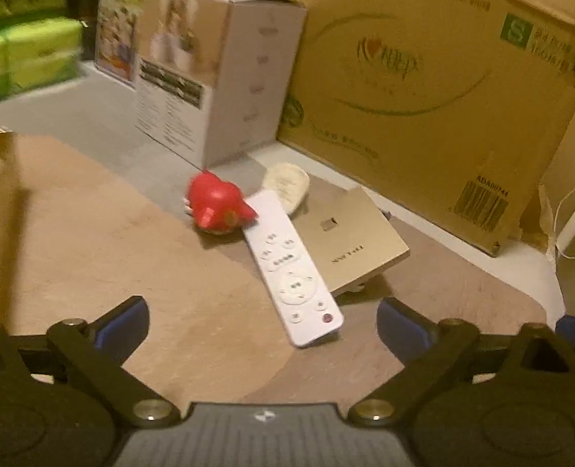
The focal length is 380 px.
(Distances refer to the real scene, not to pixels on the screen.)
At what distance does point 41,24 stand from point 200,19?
1.083 ft

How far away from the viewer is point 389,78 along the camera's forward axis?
1.213ft

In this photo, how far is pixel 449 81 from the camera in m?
0.338

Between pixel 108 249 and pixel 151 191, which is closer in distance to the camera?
pixel 108 249

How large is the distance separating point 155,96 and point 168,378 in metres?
0.304

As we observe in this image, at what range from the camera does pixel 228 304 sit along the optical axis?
0.877 feet

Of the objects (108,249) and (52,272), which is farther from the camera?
(108,249)

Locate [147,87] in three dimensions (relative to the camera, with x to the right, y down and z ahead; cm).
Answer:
(-15.6, -16.3, 38.4)

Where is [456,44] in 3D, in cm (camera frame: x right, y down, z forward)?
(17.0, -18.2, 31.5)

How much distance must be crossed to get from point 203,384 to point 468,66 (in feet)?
1.175

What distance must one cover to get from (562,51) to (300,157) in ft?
1.083

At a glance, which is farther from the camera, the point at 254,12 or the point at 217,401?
the point at 254,12

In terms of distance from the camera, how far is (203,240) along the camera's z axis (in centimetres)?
30.9

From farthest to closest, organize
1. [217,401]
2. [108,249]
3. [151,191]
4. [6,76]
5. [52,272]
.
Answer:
1. [6,76]
2. [151,191]
3. [108,249]
4. [52,272]
5. [217,401]

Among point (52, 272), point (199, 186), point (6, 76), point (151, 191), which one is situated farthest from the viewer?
point (6, 76)

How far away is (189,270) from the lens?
0.921 ft

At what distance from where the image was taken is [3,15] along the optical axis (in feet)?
1.200

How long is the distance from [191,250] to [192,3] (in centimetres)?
22.8

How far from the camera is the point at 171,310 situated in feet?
0.818

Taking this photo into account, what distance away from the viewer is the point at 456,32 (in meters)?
0.309

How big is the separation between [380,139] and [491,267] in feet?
0.633

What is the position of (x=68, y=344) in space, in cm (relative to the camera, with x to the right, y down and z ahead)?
(-5.2, 2.8, 7.9)

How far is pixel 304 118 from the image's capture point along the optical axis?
0.449 meters
